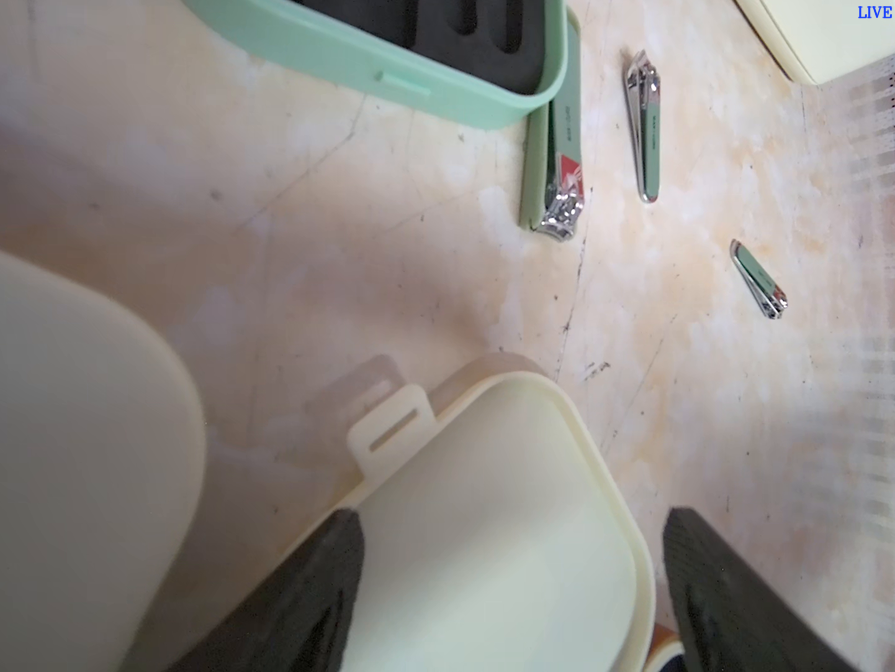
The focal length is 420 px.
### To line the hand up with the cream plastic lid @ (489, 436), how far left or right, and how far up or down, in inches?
left: 0.2 in; up: 0.0 in

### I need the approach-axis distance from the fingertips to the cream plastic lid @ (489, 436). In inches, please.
1.0 in

